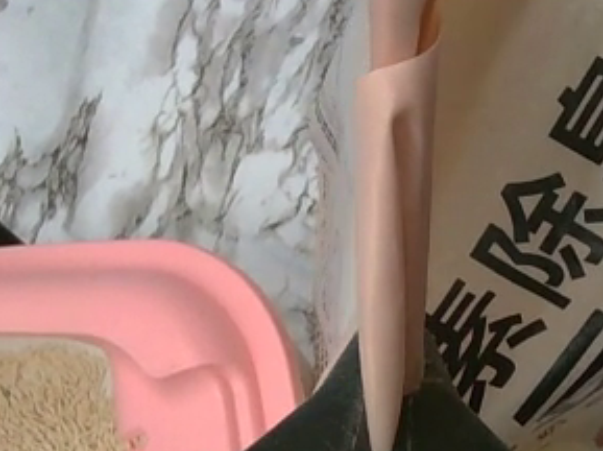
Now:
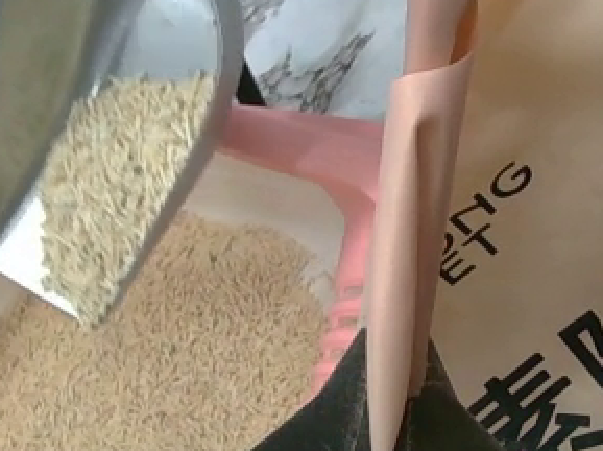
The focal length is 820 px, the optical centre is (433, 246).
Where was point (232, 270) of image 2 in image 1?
[30, 401]
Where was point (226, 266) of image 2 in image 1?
[22, 398]
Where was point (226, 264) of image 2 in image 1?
[22, 395]
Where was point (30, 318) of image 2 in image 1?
out of view
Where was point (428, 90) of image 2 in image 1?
moved
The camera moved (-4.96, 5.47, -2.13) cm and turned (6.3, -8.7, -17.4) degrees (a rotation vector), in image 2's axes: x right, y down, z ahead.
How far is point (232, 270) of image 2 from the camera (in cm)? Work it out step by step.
Same point in image 1: (30, 401)
Lens distortion: small
Without the rotation = (30, 401) rotated by (-6.3, 8.7, 17.4) degrees = (129, 377)
Parallax in y = 377 - 270 = 107 px
Pixels from centre = 377 - 246 = 131 px
Depth = (focal length * move down - pixels from centre * move ahead) / parallax = (820 * 5.47 - 131 * (-2.13)) / 107 = (4485.4 - (-279.03)) / 107 = 4764.43 / 107 = 44.5 cm
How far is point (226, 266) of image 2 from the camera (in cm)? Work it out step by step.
Same point in image 1: (22, 398)
Lens distortion: small
Without the rotation = (22, 398) rotated by (-6.3, 8.7, 17.4) degrees = (123, 372)
Parallax in y = 372 - 266 = 106 px
Pixels from centre = 372 - 246 = 126 px
Depth = (focal length * move down - pixels from centre * move ahead) / parallax = (820 * 5.47 - 126 * (-2.13)) / 106 = (4485.4 - (-268.38)) / 106 = 4753.78 / 106 = 44.8 cm
